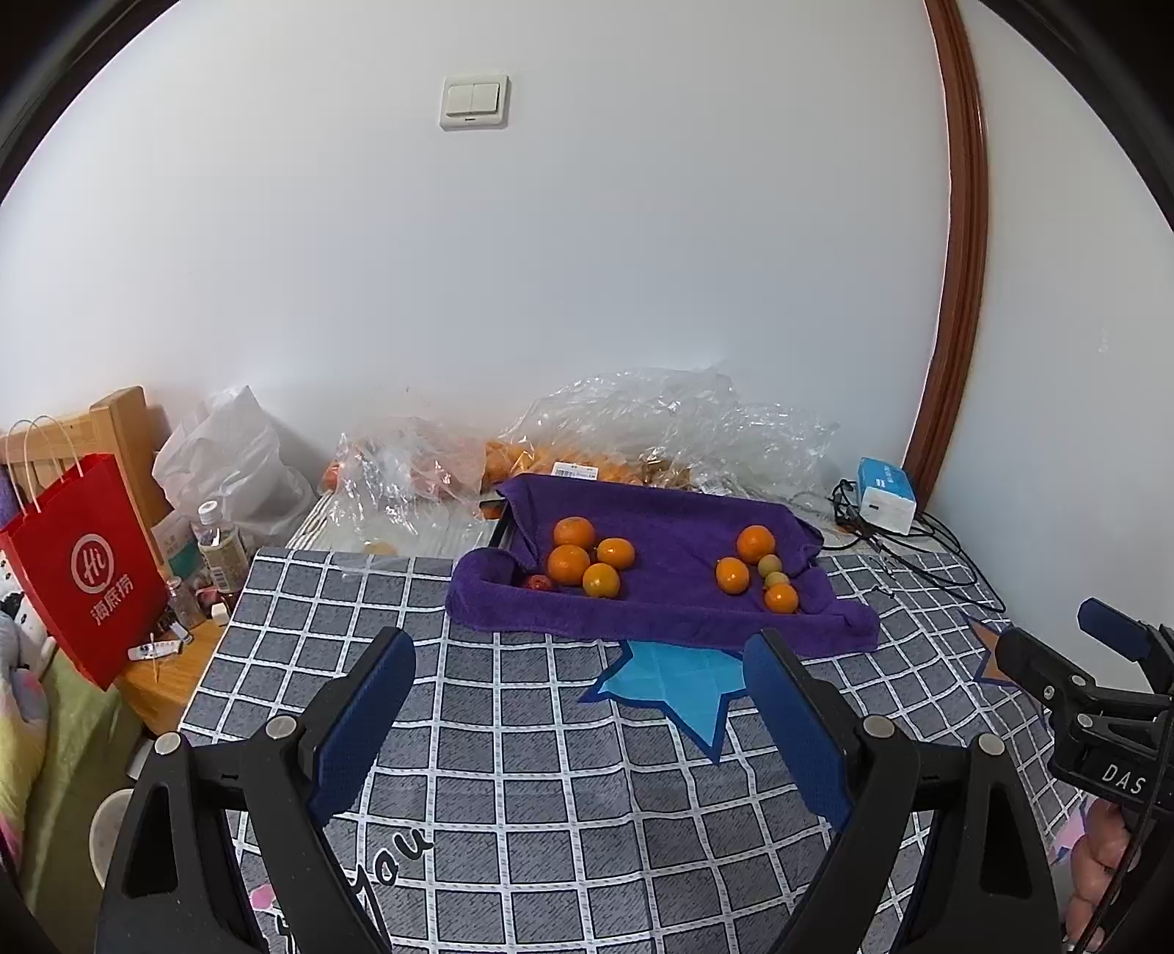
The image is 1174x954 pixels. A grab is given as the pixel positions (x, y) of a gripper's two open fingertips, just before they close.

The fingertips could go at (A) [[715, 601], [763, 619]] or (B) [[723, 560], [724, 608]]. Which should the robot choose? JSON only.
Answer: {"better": "B", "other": "misses"}

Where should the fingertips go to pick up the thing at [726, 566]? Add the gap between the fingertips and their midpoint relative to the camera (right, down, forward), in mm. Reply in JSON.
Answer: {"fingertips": [[707, 575], [751, 592]], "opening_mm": 48, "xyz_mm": [146, 72, 420]}

